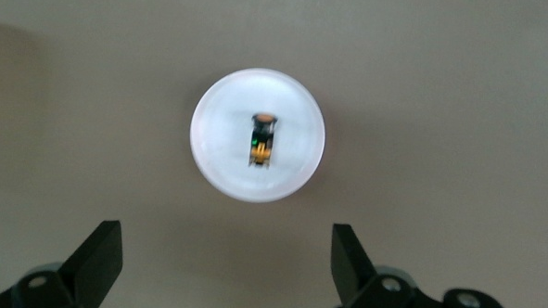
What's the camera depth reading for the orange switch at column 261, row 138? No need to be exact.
Looking through the camera, the orange switch at column 261, row 138 is about 506 millimetres away.
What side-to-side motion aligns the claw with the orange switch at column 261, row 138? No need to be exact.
The left/right gap between the gripper fingers and the orange switch at column 261, row 138 measures 26 millimetres to the right.
